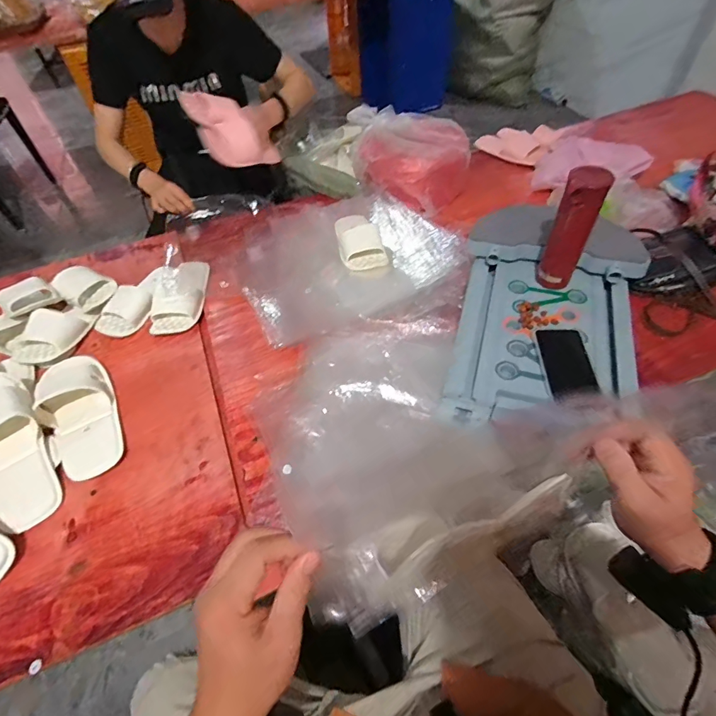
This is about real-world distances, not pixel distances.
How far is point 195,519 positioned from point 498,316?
635 mm

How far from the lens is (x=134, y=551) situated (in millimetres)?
603

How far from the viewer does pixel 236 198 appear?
3.432 feet

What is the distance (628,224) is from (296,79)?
97.9 centimetres

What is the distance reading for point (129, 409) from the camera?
74.6 cm

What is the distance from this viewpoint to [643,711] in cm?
55.2

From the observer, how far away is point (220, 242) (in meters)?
1.05

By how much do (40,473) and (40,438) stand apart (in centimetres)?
5.8

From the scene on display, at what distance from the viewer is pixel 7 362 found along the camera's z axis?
0.82 metres

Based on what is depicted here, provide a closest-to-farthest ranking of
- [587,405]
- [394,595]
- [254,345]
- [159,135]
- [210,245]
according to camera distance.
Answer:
1. [394,595]
2. [587,405]
3. [254,345]
4. [210,245]
5. [159,135]

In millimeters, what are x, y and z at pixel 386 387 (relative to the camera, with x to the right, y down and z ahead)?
(51, 52, 723)

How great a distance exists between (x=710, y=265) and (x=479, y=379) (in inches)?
23.97

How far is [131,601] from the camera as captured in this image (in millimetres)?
561

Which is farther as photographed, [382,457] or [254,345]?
[254,345]

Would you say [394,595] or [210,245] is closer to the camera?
[394,595]

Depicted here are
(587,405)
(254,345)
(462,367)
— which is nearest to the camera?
(587,405)

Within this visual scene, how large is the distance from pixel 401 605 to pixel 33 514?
1.893ft

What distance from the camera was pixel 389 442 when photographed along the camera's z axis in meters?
0.65

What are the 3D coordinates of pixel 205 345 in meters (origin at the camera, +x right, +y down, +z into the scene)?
(-0.320, -0.026, 0.854)

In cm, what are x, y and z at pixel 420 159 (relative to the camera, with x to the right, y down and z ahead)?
(16.2, -51.2, 105.0)

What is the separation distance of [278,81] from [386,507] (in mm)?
1166

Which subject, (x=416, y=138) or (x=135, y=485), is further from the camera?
(x=416, y=138)

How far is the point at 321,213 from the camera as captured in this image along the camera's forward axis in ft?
3.62
